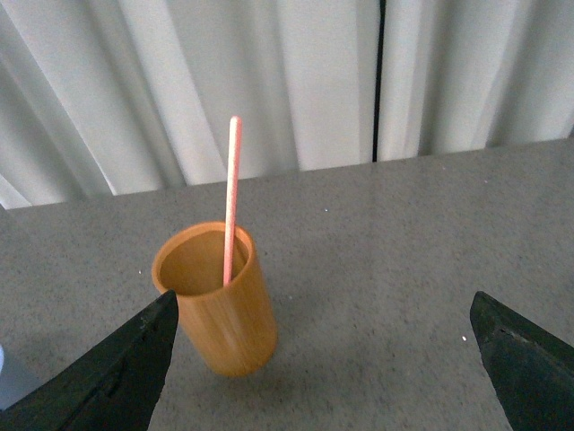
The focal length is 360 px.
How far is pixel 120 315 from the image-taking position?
0.406 m

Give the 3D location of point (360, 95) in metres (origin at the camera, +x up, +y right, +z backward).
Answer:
(0.173, 0.101, -0.496)

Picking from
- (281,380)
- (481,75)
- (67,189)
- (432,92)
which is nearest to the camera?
(281,380)

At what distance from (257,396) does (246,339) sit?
2.48 inches

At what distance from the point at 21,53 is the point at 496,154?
2.298ft

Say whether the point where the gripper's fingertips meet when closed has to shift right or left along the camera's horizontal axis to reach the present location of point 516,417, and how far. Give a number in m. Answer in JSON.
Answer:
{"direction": "right", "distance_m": 0.045}

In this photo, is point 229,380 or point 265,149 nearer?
point 229,380

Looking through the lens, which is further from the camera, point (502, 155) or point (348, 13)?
point (502, 155)

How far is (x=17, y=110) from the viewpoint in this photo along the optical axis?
1.704ft

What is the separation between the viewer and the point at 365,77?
0.483 m

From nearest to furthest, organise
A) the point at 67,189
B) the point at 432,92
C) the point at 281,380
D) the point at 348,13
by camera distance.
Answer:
the point at 281,380
the point at 348,13
the point at 432,92
the point at 67,189

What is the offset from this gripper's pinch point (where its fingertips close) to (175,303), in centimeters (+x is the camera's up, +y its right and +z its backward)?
(-0.1, -3.9, 0.1)

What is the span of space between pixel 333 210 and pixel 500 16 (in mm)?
313

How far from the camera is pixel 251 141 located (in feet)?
1.815

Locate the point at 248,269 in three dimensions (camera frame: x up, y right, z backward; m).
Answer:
(-0.036, -0.028, -0.262)

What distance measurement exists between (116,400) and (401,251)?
39.3 centimetres

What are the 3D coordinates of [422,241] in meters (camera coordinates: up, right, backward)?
(-0.027, 0.164, -0.432)

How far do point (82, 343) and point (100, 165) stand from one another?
282 mm

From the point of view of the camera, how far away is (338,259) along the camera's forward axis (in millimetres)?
427

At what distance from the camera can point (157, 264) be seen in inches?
10.75

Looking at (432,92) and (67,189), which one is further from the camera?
(67,189)

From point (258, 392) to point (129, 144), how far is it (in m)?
0.405

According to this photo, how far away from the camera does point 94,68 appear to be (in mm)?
457

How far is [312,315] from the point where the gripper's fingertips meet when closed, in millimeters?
284

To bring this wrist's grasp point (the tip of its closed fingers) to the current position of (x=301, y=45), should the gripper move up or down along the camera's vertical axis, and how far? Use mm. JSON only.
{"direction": "up", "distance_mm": 242}

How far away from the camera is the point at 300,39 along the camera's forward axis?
44.3cm

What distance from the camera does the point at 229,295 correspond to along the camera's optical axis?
0.252 metres
